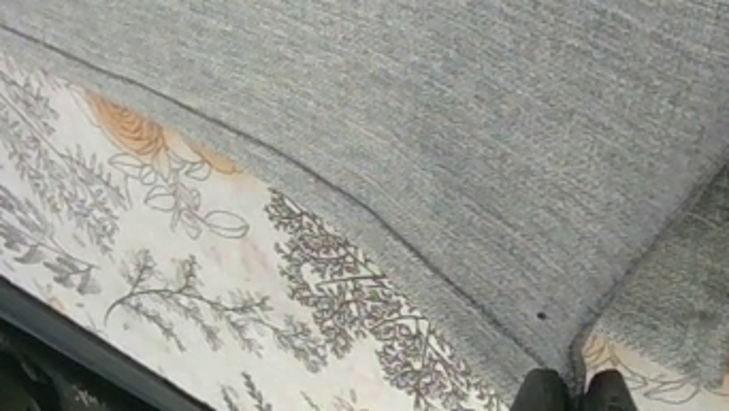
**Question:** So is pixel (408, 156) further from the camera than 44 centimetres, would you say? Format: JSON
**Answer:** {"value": false}

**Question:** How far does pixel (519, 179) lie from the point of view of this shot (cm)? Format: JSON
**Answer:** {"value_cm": 18.3}

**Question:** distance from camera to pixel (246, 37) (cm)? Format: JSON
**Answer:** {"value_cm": 23.0}

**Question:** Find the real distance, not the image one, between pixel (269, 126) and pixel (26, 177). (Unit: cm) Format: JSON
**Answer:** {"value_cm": 15.1}

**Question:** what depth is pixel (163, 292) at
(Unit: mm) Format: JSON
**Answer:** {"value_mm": 320}

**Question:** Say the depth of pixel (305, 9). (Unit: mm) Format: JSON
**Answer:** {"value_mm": 211}

